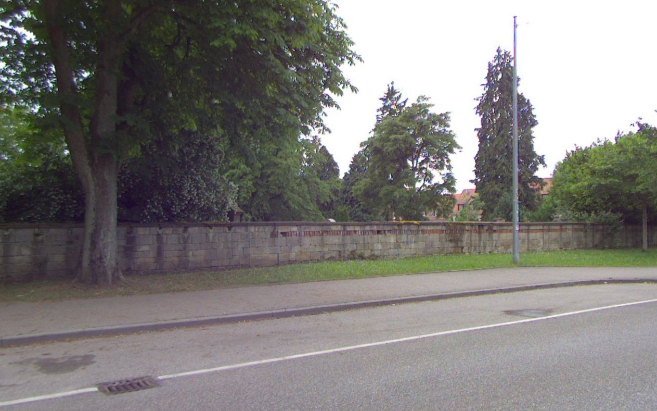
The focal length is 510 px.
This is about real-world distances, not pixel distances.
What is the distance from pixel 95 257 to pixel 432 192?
49.6 metres

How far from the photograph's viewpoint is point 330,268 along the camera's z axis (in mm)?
14109

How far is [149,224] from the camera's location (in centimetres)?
1374

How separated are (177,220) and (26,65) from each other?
560cm

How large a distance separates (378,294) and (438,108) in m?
47.7

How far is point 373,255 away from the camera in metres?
18.1

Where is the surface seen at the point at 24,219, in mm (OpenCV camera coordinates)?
(-7623, 330, 12623)

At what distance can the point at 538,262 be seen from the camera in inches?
668

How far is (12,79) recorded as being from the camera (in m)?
14.9

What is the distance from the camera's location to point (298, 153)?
36769 mm

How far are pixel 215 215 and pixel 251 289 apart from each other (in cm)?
632

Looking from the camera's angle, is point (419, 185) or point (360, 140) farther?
point (419, 185)

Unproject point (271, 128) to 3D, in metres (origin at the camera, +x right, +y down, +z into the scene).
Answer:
(-1.33, -1.70, 11.77)

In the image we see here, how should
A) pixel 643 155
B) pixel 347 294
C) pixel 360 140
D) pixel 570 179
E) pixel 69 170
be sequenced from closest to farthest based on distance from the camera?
pixel 347 294
pixel 69 170
pixel 643 155
pixel 570 179
pixel 360 140

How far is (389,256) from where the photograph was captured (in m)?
17.7

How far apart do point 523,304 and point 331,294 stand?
144 inches

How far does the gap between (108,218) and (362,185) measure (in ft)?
149

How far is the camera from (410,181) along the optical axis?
52445mm

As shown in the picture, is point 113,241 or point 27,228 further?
point 113,241

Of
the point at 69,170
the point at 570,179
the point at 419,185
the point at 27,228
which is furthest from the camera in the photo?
the point at 419,185

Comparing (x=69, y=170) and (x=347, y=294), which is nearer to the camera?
(x=347, y=294)

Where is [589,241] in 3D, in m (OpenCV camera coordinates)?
(13.58, 1.81, 27.04)

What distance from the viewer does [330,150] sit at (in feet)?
260
